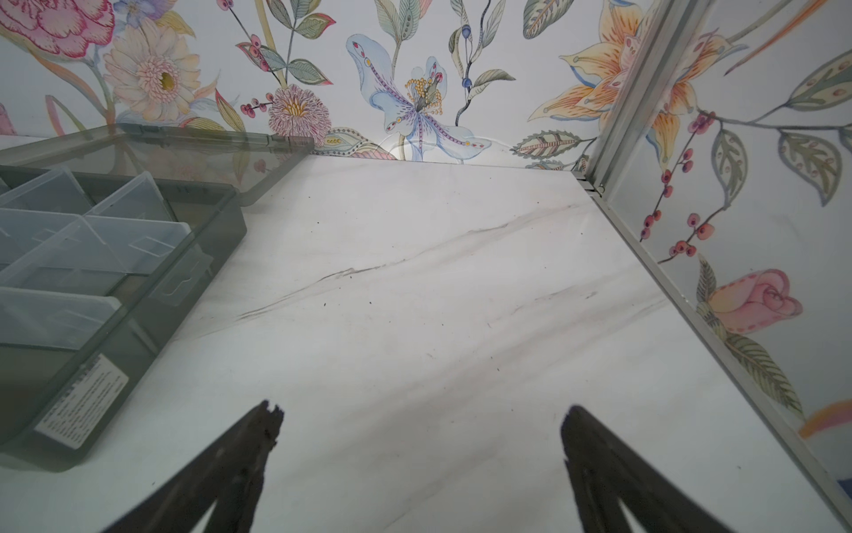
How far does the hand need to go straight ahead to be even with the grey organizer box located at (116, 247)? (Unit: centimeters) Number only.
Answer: 14.5
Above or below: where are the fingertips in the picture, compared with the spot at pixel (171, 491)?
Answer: above
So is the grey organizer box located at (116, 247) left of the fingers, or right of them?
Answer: left
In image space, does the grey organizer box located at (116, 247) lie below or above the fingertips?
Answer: above
